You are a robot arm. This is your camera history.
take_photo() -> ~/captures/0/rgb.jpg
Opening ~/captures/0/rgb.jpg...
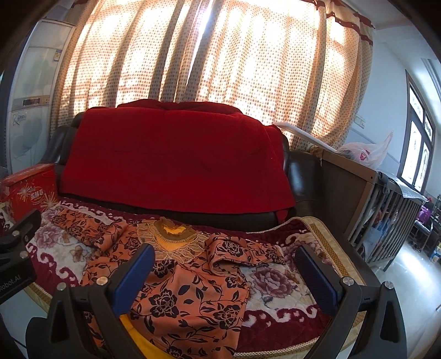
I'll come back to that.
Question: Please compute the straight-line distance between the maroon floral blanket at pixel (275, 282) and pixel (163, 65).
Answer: Straight line: 117.6 cm.

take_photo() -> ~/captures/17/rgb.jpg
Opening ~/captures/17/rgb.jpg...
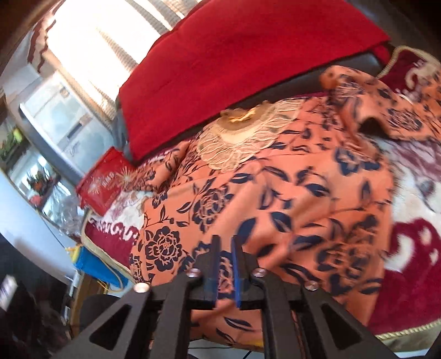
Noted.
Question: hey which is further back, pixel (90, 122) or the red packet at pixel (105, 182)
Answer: I think pixel (90, 122).

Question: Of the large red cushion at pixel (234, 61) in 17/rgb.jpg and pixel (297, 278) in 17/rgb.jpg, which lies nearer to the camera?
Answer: I'd say pixel (297, 278) in 17/rgb.jpg.

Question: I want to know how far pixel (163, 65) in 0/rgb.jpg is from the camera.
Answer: Around 75.1 cm.

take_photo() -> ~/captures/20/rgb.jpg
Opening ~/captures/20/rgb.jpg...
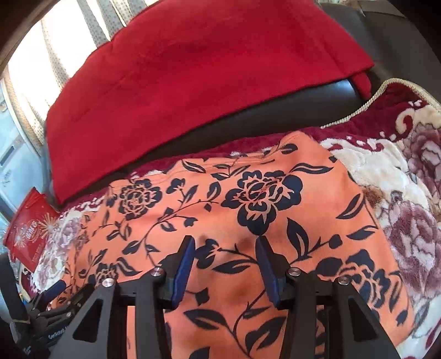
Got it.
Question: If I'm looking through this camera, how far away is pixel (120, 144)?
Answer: Roughly 37.7 cm.

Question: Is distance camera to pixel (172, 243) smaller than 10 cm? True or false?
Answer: False

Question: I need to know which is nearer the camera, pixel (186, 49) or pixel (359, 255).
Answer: It's pixel (359, 255).

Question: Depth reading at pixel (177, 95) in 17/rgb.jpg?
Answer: I'd say 57.5 cm.

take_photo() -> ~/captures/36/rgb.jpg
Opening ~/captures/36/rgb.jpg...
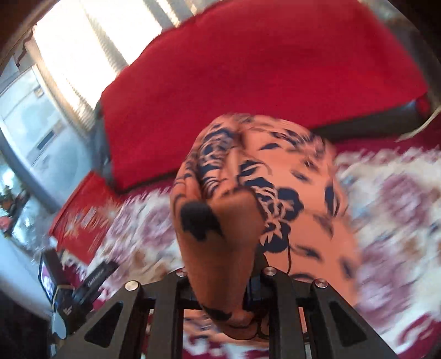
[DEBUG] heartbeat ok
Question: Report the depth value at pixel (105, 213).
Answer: Its depth is about 50.8 cm.

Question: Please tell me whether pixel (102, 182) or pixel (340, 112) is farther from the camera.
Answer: Pixel (102, 182), by depth.

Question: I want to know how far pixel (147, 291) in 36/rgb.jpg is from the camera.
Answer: About 6.7 cm.

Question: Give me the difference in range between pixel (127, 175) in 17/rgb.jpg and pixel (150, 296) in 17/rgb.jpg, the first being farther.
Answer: Just about 69.4 cm.

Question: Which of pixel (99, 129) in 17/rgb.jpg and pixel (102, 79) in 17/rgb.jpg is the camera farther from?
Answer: Pixel (99, 129) in 17/rgb.jpg, by depth.

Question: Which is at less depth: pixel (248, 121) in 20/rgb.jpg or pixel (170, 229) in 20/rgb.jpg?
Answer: Pixel (170, 229) in 20/rgb.jpg is nearer.

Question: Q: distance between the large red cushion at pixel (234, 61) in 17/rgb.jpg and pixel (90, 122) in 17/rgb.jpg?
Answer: It's about 125.7 cm.

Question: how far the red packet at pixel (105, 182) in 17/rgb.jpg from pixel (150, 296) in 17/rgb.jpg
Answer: About 76.6 cm.

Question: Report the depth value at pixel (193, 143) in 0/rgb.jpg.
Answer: Close to 64.9 cm.

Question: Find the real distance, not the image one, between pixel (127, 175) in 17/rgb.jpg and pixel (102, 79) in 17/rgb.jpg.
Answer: Estimated: 82.2 cm.

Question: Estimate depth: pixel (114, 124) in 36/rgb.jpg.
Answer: Somewhere near 58.2 cm.

